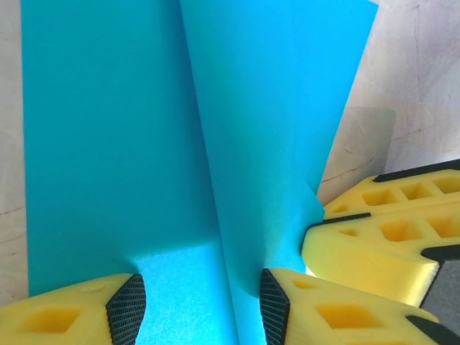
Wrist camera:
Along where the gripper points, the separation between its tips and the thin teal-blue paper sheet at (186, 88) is 9 millimeters.
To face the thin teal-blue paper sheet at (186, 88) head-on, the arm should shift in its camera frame up.
